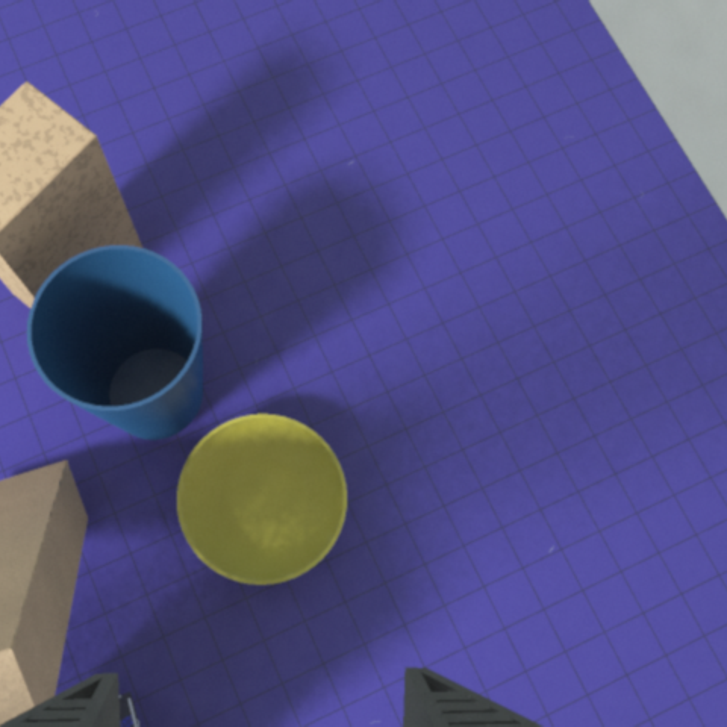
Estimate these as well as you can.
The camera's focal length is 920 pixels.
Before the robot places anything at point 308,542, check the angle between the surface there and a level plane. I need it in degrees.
41 degrees.

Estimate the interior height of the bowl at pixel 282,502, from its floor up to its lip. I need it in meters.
0.026 m.

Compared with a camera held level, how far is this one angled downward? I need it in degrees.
73 degrees.

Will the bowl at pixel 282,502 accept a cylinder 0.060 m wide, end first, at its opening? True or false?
True.

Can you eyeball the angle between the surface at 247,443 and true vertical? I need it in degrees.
49 degrees.

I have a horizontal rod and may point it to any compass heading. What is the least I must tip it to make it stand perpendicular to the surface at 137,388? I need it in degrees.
90 degrees.

